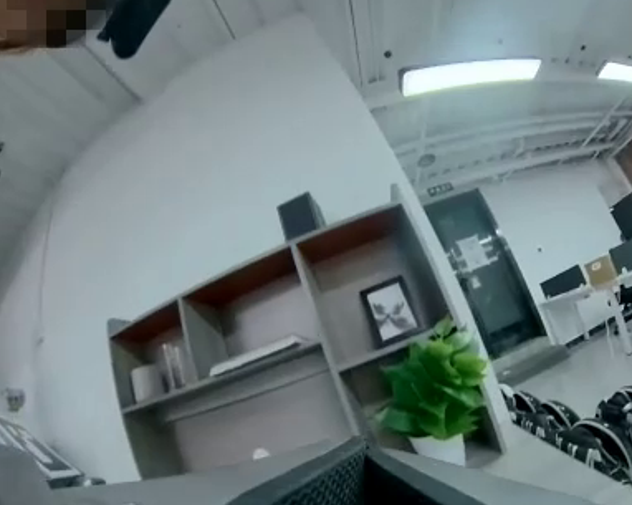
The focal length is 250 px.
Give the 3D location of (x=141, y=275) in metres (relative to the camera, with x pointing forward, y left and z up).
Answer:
(0.920, 0.681, -0.062)

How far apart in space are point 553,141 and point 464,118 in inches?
70.99

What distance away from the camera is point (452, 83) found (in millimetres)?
1459

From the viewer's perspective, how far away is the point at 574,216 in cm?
258.8

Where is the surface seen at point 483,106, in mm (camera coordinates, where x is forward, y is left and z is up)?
(2158, -1630, 1619)

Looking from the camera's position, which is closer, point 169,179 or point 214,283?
point 214,283

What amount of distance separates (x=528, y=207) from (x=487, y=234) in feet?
2.679

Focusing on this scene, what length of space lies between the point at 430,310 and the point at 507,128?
300.6 cm

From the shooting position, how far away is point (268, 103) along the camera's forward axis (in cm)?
103.7

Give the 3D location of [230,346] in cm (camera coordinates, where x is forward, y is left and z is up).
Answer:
(69.5, 25.6, -26.3)

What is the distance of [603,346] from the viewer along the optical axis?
4.837 ft

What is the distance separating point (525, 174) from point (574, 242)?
4.252 feet

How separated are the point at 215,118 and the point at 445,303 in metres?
1.209

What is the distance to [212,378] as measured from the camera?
0.529 meters

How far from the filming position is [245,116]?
1.047 m

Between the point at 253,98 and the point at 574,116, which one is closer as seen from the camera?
the point at 253,98

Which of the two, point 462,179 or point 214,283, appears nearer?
point 214,283

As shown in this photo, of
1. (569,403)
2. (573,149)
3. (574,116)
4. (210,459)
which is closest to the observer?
(210,459)

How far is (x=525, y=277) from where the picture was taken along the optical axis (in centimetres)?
259.5

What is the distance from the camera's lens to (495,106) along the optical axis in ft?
7.085

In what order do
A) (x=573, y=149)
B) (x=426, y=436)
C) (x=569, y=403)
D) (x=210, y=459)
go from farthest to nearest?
1. (x=573, y=149)
2. (x=569, y=403)
3. (x=210, y=459)
4. (x=426, y=436)

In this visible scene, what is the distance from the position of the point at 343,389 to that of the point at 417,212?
0.505 m

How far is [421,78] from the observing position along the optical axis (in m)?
1.423
